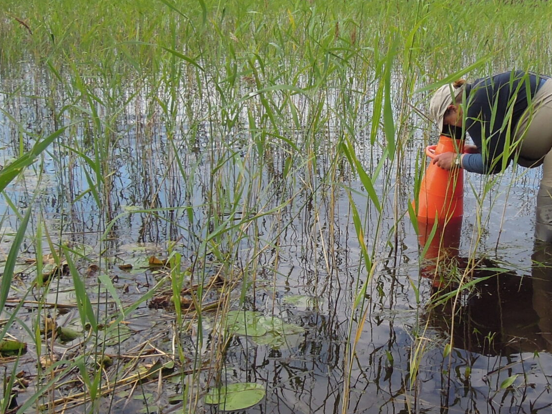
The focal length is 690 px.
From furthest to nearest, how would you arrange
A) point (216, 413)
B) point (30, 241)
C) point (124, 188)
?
point (124, 188) > point (30, 241) > point (216, 413)

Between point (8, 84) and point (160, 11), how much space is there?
9.64ft

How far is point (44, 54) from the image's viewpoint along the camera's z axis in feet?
21.3

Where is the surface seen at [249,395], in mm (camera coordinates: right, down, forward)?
(-90, 722, 2701)

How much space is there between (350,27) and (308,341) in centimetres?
194

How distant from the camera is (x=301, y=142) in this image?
3484 mm

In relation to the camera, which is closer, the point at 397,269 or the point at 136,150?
the point at 397,269

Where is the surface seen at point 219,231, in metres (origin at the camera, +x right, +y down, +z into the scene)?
(-0.16, 0.07, 2.12)

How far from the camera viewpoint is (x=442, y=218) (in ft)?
13.3

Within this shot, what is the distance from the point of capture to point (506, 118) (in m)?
3.36

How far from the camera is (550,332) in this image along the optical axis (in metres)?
3.28

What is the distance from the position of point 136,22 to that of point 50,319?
285 centimetres

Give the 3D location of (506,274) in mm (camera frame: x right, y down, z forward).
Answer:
(1372, 402, 3945)

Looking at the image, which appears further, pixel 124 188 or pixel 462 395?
pixel 124 188

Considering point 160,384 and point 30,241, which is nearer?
point 160,384

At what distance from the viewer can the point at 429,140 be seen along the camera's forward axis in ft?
12.5

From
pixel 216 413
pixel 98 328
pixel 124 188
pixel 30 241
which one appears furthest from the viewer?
pixel 124 188

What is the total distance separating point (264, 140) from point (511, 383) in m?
1.45

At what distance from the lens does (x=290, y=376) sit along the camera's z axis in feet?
9.42

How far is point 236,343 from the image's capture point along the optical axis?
312 cm

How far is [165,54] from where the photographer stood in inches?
183

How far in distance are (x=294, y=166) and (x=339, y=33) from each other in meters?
0.91

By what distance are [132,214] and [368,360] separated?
2381 mm
